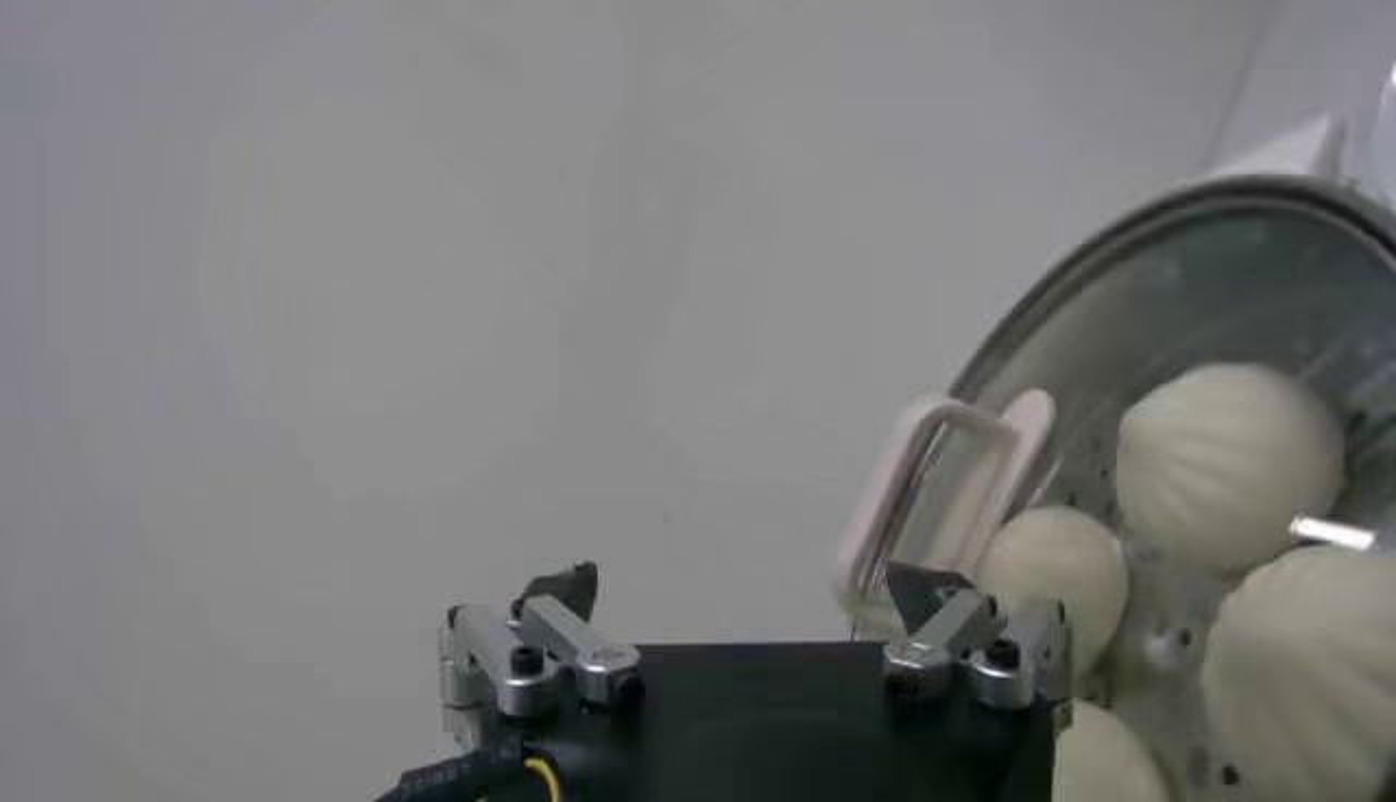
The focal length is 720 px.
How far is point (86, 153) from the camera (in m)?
0.528
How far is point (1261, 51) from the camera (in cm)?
61.1
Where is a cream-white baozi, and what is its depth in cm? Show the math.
Pixel: (1229, 460)
Edge pixels: (1230, 365), (1230, 569)
Span in the image = 569 − 365 = 204 px
True span ≈ 7.4 cm
Distance from the camera = focal length × true span ÷ span in the image = 720 × 7.4 ÷ 204 = 26.1 cm
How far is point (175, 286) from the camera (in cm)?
53.7
